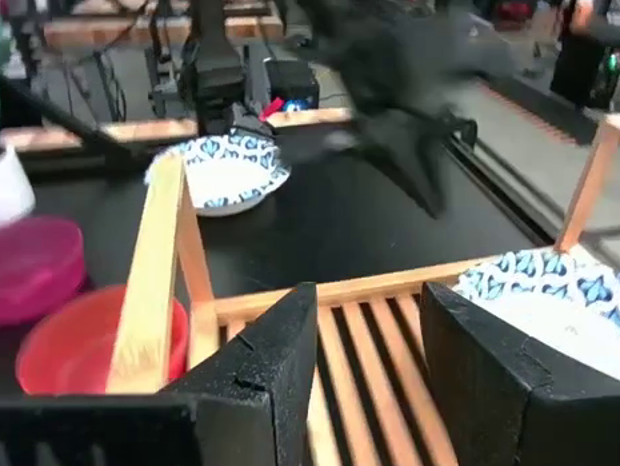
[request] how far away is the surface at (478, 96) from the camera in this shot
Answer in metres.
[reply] 3.575m
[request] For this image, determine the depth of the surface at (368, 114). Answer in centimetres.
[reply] 28.0cm
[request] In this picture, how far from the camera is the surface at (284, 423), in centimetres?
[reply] 6.9cm
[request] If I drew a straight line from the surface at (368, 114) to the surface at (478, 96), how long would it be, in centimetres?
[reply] 372.7cm
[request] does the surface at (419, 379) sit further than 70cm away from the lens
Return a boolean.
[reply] False
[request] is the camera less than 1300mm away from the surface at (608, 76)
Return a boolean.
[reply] False
